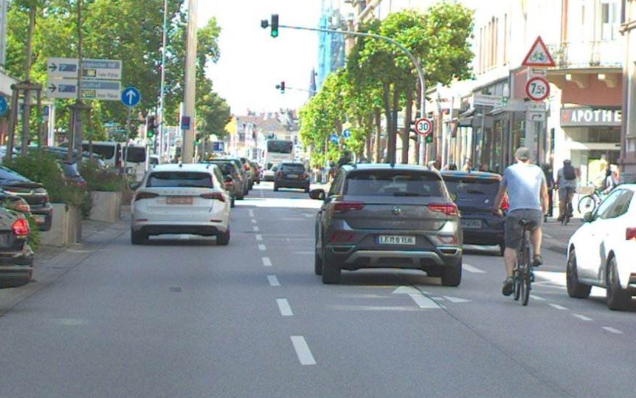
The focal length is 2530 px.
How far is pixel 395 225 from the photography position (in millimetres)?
31280

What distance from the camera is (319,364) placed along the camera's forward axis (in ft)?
64.4

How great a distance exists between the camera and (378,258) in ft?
103

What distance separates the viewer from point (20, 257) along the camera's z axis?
25.7 meters

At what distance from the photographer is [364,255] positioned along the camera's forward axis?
31349 mm

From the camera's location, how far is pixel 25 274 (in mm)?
25603
